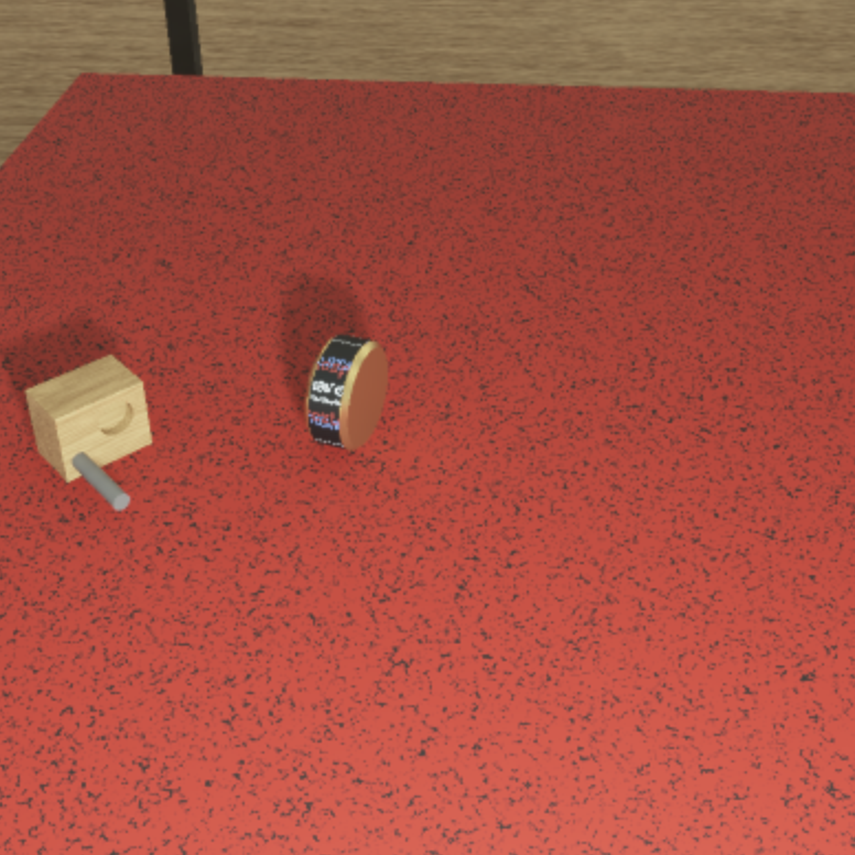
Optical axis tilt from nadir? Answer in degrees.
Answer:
53°
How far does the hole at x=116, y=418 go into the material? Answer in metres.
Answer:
0.011 meters
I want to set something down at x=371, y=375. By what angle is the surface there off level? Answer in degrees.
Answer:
90°
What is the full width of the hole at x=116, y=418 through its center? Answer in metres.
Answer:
0.029 meters
